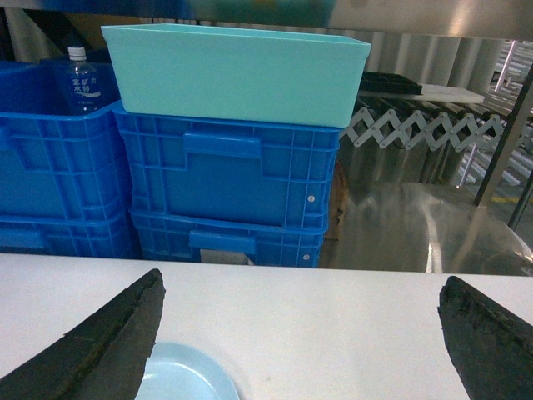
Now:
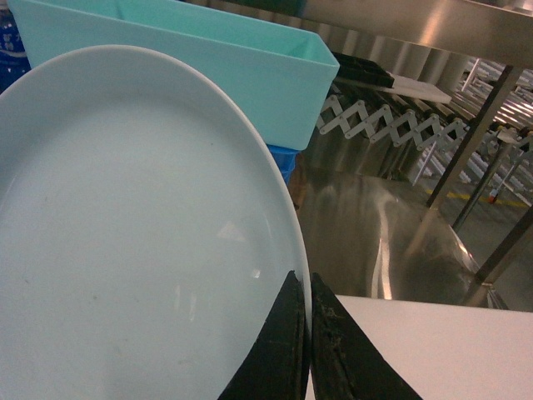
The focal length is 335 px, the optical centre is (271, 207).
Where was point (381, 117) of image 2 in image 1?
[414, 124]
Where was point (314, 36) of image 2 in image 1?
[340, 37]
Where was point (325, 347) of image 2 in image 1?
on the gripper
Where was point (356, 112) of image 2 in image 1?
[388, 122]
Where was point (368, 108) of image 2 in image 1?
[400, 117]
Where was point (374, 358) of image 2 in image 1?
on the gripper
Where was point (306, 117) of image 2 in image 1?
[345, 95]
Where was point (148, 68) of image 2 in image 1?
moved
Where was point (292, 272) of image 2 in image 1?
on the gripper
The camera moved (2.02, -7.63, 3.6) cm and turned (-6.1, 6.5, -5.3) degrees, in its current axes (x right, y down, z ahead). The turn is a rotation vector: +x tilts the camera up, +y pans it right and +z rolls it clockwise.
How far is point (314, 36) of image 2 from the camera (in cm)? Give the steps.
Match in image 1: (340, 37)
Lens distortion: small
Corrected for the turn = (340, 37) rotated by (6.1, -6.5, 5.3) degrees = (322, -1)
Shift in y = -1 - 36 = -37 px
Pixels from centre = -1 - 207 = -208 px
Depth = (focal length * move down - pixels from centre * move ahead) / shift = (335 * (-7.63) - (-208) * 3.6) / (-37) = (-2556.05 - (-748.8)) / (-37) = -1807.25 / (-37) = 48.8 cm
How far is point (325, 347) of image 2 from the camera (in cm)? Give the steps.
Match in image 1: it moves with the camera, so can't triangulate
Depth by eye ~ 7.3 cm
